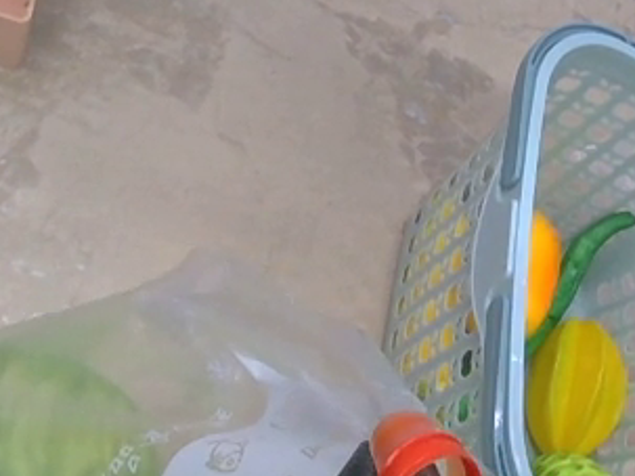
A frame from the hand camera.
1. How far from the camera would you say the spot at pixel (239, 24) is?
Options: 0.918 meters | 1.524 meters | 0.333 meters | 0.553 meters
0.553 meters
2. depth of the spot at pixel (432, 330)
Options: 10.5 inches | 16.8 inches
16.8 inches
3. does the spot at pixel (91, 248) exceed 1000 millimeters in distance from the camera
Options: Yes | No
No
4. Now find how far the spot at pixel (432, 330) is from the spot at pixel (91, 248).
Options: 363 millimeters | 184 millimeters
184 millimeters
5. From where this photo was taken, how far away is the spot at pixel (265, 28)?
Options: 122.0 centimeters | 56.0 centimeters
56.0 centimeters
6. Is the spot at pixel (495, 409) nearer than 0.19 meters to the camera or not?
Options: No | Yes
No
